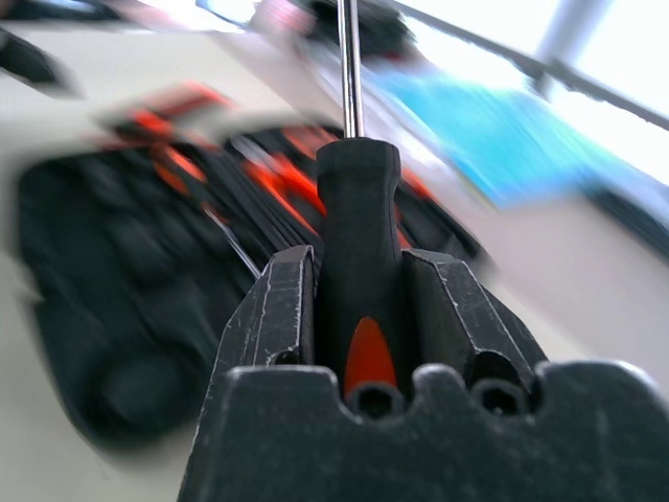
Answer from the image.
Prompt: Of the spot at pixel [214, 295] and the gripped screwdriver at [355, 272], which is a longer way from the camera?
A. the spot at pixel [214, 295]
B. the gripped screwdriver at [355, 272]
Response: A

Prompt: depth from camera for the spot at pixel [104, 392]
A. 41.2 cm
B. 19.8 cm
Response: B

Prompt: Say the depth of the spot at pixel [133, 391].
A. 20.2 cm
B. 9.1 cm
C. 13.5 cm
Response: A

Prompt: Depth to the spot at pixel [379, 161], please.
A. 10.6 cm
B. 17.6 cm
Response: A

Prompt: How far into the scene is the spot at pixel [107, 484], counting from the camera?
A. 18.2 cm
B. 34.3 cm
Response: A

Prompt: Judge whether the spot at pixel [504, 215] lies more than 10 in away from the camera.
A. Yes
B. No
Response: A

